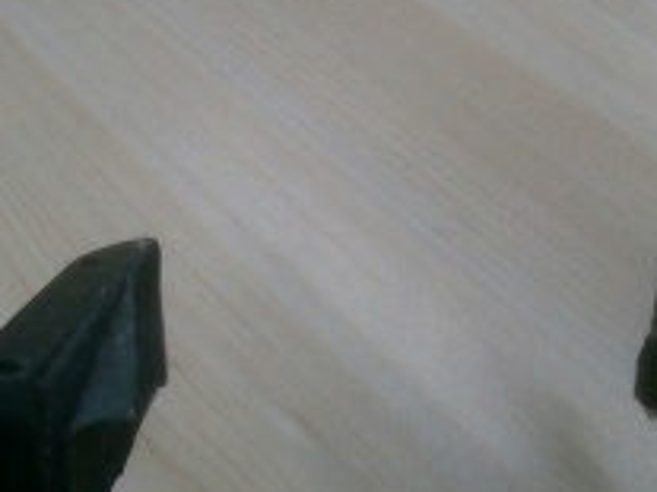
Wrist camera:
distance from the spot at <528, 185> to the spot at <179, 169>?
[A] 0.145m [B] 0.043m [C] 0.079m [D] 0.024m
C
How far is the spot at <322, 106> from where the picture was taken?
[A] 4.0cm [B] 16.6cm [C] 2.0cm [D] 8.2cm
B
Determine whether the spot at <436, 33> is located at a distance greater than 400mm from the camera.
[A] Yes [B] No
B
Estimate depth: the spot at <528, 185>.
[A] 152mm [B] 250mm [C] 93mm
A
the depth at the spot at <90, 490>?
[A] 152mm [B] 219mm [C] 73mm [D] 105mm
C
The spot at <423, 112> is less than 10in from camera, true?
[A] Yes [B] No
A
